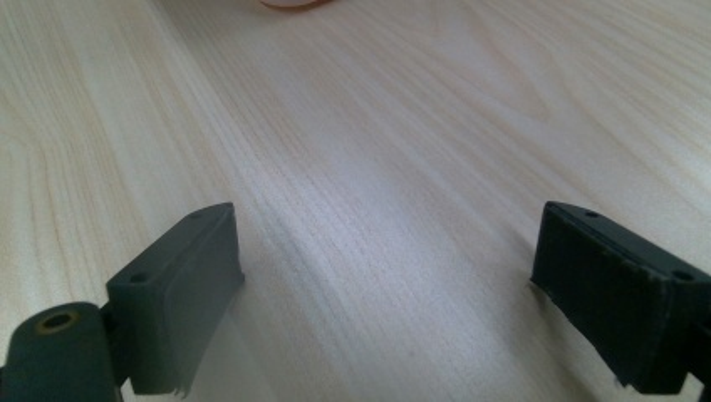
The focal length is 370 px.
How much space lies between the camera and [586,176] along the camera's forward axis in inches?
6.00

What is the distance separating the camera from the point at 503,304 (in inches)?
4.94

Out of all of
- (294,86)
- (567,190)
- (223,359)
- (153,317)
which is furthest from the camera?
(294,86)

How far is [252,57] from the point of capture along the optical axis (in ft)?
0.661

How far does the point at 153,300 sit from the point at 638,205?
0.170 meters

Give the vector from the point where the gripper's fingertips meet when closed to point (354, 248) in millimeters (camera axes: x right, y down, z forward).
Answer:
(-9, 12, 26)

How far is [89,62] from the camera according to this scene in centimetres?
20.4

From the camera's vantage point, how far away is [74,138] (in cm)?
17.4

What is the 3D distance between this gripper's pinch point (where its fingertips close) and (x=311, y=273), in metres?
0.038

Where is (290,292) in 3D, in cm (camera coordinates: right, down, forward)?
(-2.3, 3.3, 13.0)

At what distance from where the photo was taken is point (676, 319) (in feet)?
0.207

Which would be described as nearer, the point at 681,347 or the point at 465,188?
the point at 681,347

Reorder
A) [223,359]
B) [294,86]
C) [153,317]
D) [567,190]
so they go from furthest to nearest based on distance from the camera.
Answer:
[294,86], [567,190], [223,359], [153,317]

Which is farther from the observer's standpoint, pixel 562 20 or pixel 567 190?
pixel 562 20

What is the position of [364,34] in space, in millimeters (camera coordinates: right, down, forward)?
(6, -96, 209)

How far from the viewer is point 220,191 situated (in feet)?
0.507

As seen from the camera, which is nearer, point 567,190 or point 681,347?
point 681,347

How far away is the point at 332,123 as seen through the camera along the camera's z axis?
0.173 metres

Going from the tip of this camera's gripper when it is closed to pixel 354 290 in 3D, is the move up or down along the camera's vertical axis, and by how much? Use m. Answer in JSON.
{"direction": "down", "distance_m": 0.025}

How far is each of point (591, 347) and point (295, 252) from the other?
9.8 cm

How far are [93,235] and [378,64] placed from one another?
0.155 meters

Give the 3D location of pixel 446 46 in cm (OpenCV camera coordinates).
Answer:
(5.1, -8.6, 20.1)

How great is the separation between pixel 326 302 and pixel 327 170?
5.8 centimetres

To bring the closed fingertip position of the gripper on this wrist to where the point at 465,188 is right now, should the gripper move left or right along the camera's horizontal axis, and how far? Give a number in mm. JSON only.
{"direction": "right", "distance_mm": 37}

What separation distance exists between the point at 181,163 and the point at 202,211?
82mm

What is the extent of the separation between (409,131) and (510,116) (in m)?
0.049

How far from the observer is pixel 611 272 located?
0.073 meters
